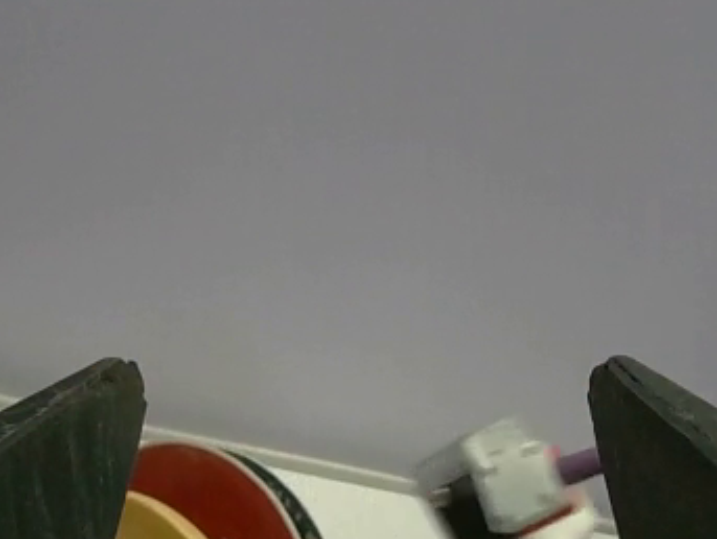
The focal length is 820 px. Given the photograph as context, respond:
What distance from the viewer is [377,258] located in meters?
0.777

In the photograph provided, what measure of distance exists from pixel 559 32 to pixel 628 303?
0.297m

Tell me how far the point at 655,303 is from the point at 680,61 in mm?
254

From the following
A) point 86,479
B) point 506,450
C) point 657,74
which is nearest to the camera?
point 86,479

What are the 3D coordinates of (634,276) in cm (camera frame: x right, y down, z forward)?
(28.0, 0.7, 81.4)

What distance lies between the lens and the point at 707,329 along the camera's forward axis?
856 mm

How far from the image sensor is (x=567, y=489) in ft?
0.833

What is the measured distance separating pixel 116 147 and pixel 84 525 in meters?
0.618

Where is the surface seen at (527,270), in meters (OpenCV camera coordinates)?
(0.167, 0.001, 0.799)

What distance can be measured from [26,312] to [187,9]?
32.2cm

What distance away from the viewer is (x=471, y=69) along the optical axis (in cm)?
69.6

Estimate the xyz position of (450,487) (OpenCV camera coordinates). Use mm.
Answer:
(25, 59, 219)

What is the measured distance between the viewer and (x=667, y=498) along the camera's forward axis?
0.109 m

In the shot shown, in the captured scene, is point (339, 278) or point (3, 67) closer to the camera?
point (3, 67)

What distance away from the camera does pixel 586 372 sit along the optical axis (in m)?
0.867

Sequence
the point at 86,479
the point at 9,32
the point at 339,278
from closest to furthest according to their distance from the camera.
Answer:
the point at 86,479 → the point at 9,32 → the point at 339,278

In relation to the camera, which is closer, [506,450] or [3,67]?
[506,450]

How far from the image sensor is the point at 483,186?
29.57 inches

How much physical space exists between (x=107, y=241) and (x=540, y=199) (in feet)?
1.304

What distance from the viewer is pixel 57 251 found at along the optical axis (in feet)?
2.444

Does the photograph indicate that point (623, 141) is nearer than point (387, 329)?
Yes

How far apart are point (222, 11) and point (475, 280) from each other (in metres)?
0.342

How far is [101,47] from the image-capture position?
2.173 ft
